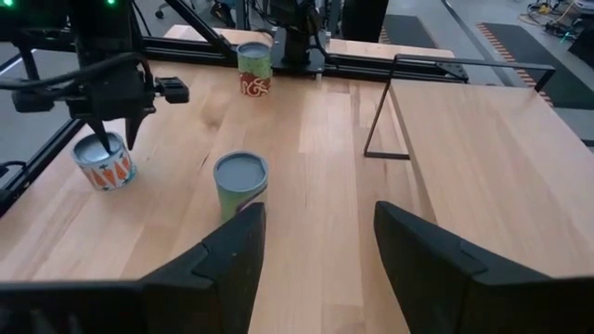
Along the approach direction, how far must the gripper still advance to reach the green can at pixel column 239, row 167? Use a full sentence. The forward offset of the green can at pixel column 239, row 167 from the gripper's fingertips along the approach axis is 0.243 metres.
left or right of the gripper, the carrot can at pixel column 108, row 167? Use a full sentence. For alignment with the carrot can at pixel column 108, row 167, the direction of travel is left.
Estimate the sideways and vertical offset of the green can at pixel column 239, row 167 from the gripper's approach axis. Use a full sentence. The in-plane displacement from the gripper axis to the green can at pixel column 239, row 167 amounts to 0.079 metres to the left and 0.074 metres down.
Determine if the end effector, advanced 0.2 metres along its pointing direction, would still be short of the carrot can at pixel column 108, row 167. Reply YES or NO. YES
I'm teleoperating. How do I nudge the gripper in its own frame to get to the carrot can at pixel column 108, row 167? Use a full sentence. In the gripper's frame, the offset from the fingertips to the carrot can at pixel column 108, row 167 is 0.265 metres to the left, 0.089 metres down and 0.279 metres forward.
